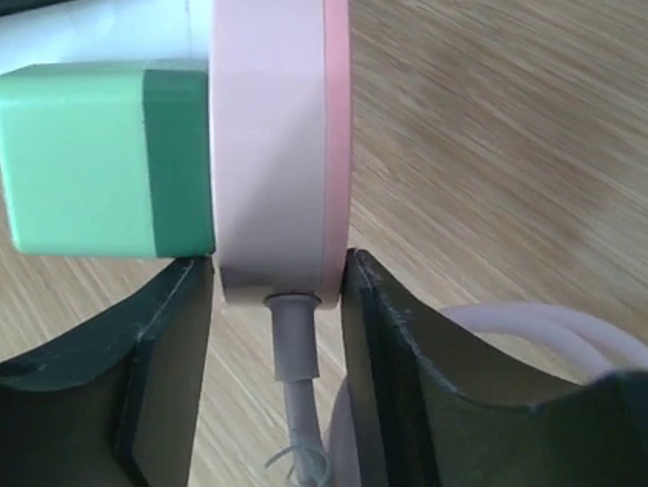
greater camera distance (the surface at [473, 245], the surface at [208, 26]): the surface at [473, 245]
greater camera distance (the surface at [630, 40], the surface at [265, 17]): the surface at [630, 40]
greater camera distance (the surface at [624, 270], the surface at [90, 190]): the surface at [624, 270]
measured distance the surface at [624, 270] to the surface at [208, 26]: 178 mm
